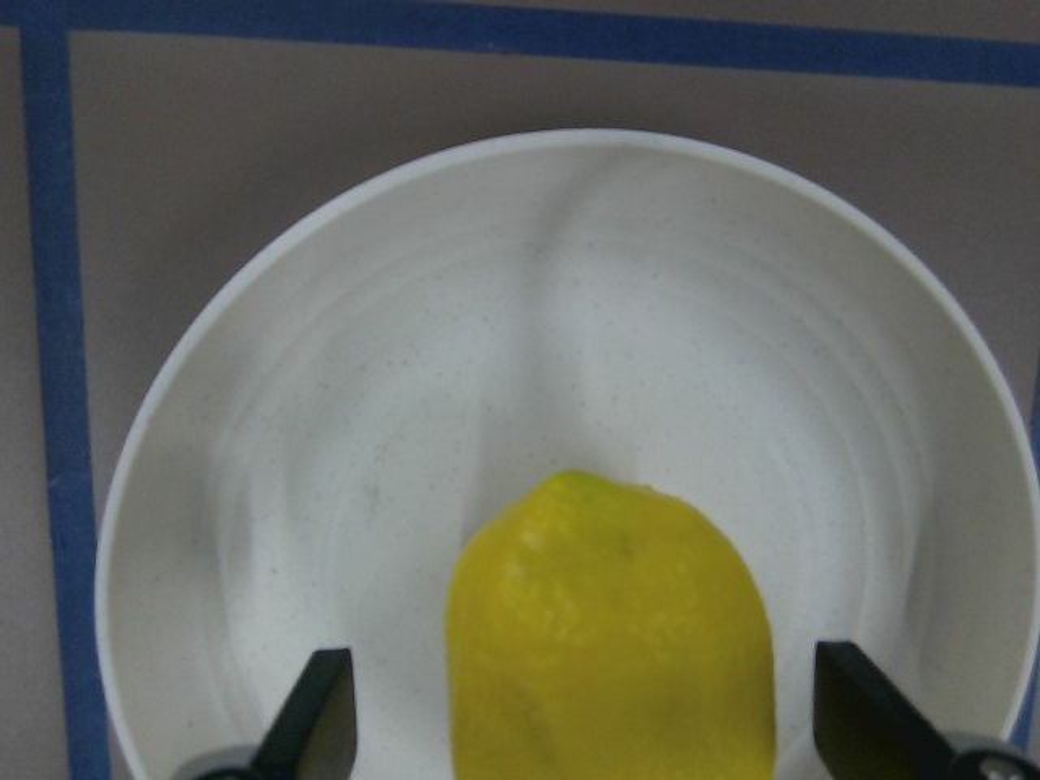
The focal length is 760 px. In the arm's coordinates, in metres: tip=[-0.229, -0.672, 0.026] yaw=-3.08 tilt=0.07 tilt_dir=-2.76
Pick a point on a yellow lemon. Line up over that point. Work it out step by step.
Yellow lemon: pixel (611, 649)
Spot straight below the gripper: (578, 662)
Offset right in the image ≈ 0.000 m
Offset up in the image ≈ 0.020 m
Image right, in the arm's axes = (cos(yaw), sin(yaw)) = (cos(-3.08), sin(-3.08)) = (-0.998, -0.062)
Image up, in the arm's axes = (-sin(yaw), cos(yaw)) = (0.062, -0.998)
Move = offset right × image right + offset up × image up = 0.000 × (-0.998, -0.062) + 0.020 × (0.062, -0.998) = (0.001, -0.020) m
Target = tip + move = (-0.229, -0.672) + (0.001, -0.020) = (-0.228, -0.692) m
Length of the move = √(0.001² + (-0.020)²) = 0.02002 m
Lined up to begin with (within 0.02 m)? 0.02002 ≥ 0.02, so no
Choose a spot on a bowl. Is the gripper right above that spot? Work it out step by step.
Bowl: pixel (662, 312)
Spot straight below the gripper: (578, 662)
Offset right in the image ≈ 0.022 m
Offset up in the image ≈ 0.074 m
Image right, in the arm's axes = (cos(yaw), sin(yaw)) = (cos(-3.08), sin(-3.08)) = (-0.998, -0.062)
Image up, in the arm's axes = (-sin(yaw), cos(yaw)) = (0.062, -0.998)
Move = offset right × image right + offset up × image up = 0.022 × (-0.998, -0.062) + 0.074 × (0.062, -0.998) = (-0.017, -0.075) m
Target = tip + move = (-0.229, -0.672) + (-0.017, -0.075) = (-0.246, -0.747) m
Length of the move = √((-0.017)² + (-0.075)²) = 0.077 m
Lined up (within 0.02 m)? 0.077 ≥ 0.02, so no
